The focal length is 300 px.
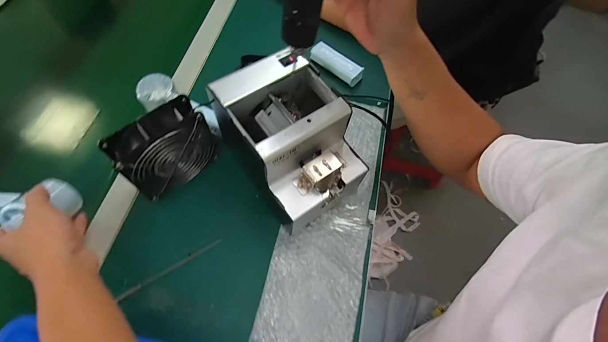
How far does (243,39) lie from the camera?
26.31 inches

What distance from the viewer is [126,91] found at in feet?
4.413

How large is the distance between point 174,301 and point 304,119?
0.925 feet

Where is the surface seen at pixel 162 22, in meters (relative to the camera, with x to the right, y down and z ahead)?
(-0.550, -0.576, 1.156)

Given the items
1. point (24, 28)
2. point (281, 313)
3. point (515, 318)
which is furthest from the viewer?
point (24, 28)

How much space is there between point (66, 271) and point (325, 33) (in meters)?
0.507

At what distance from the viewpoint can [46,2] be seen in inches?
40.67

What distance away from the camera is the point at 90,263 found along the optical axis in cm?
29.6

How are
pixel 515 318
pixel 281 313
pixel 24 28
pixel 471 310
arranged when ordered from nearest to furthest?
pixel 515 318 → pixel 471 310 → pixel 281 313 → pixel 24 28

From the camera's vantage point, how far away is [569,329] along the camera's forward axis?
0.634ft

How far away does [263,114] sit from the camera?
0.367 meters

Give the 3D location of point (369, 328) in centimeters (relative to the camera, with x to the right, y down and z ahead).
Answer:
(11.2, 27.1, 51.1)

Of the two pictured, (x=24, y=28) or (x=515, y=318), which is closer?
(x=515, y=318)

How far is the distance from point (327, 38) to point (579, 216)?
0.453 metres

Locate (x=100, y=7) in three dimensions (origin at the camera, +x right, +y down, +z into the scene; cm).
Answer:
(-74.7, -59.9, 109.2)

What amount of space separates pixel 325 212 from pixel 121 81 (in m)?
1.290

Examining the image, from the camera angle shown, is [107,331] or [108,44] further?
[108,44]

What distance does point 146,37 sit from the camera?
1.210m

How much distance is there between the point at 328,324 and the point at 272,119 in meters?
0.266

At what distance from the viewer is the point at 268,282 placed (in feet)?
1.275

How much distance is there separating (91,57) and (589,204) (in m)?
1.542

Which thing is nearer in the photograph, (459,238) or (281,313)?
(281,313)

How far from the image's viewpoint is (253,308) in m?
0.390
